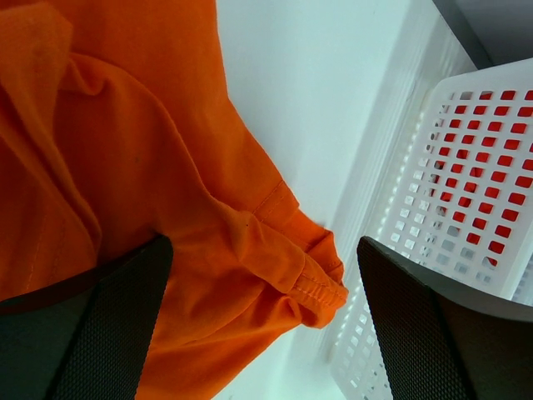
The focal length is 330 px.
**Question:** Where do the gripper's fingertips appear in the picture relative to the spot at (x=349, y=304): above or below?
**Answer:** above

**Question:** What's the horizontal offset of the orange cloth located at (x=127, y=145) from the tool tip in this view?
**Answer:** left: 4.9 centimetres

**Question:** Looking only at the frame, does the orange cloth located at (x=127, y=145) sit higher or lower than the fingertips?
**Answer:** higher

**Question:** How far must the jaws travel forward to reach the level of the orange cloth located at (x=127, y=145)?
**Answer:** 0.9 centimetres

